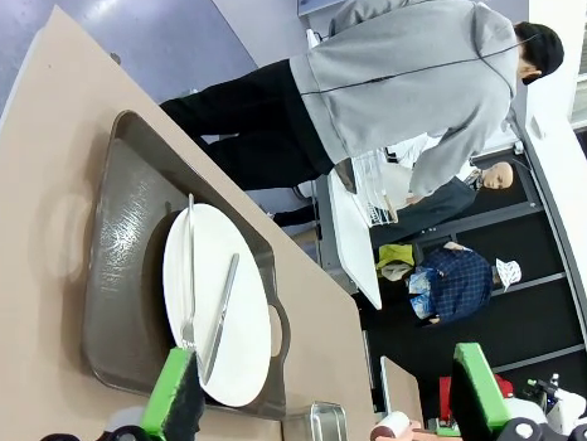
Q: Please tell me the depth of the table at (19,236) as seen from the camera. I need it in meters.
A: ~0.316 m
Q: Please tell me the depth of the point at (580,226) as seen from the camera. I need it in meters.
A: ~3.433 m
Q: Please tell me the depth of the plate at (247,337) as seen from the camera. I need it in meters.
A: ~0.606 m
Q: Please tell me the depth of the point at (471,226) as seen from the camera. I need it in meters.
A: ~3.990 m
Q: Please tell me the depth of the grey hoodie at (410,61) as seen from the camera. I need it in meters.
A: ~1.145 m
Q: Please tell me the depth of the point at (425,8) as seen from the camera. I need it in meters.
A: ~1.127 m
